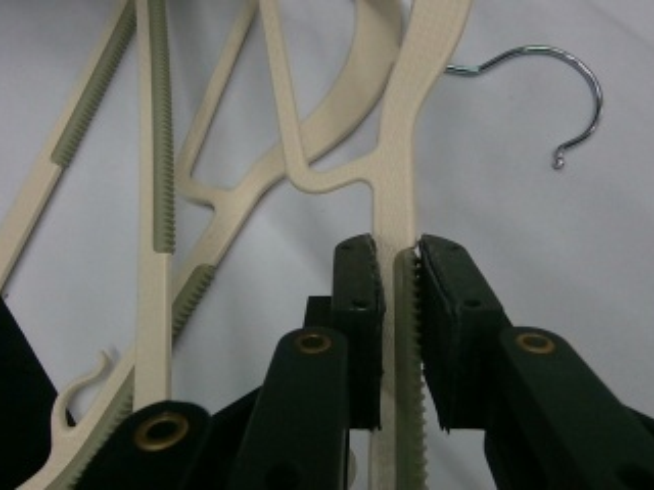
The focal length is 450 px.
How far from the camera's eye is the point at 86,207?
17.7 centimetres

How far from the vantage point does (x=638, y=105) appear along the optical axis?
16.1 centimetres

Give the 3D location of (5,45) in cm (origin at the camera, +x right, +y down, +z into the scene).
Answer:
(-14.3, -8.9, 20.7)

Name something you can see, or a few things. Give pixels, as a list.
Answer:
- cream hanger [405,154]

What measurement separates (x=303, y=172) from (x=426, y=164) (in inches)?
1.81

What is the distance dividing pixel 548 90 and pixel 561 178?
0.124 feet

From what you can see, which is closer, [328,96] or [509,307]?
[509,307]

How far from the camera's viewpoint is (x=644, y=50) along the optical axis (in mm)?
167

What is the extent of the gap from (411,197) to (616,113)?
0.117 meters

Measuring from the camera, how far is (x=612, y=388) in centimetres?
13.4

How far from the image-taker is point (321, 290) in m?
0.155

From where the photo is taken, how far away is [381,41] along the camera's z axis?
0.181m

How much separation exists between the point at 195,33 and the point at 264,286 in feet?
0.389

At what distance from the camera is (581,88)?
0.544 feet

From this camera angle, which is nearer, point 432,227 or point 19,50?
point 432,227

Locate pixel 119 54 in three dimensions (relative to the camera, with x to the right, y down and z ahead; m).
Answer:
(-0.089, -0.082, 0.197)

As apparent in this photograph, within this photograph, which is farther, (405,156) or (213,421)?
(405,156)

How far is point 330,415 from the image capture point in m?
0.054
